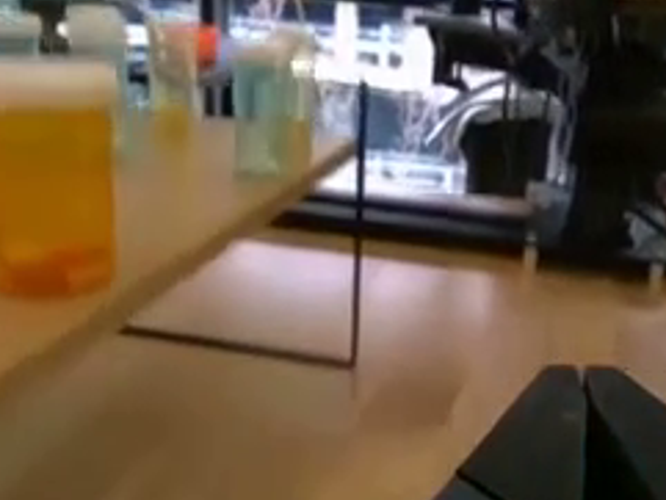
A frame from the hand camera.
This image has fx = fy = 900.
In camera coordinates, the spot at pixel 623,20 has a depth of fifty-six centimetres.
The spot at pixel 609,274 and the spot at pixel 100,233 differ in depth, and the closer of them is the spot at pixel 100,233.
From where the picture was taken, the spot at pixel 222,194 is about forty centimetres away.
